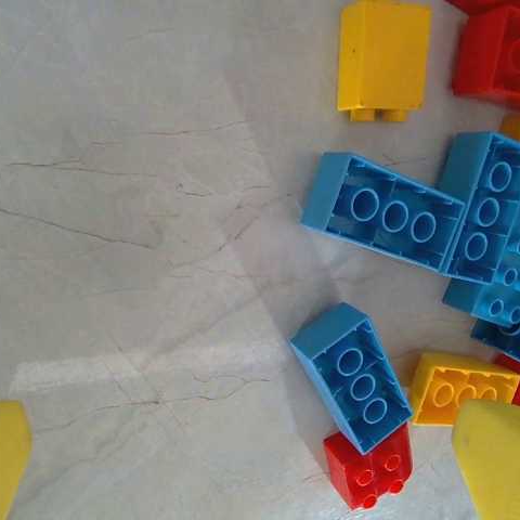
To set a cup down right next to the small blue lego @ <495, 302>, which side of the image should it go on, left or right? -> right
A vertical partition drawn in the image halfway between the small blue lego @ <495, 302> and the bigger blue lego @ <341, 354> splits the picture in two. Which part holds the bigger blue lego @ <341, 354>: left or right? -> left
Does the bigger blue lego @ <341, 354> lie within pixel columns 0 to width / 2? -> no
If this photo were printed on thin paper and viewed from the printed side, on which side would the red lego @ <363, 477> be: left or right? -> right
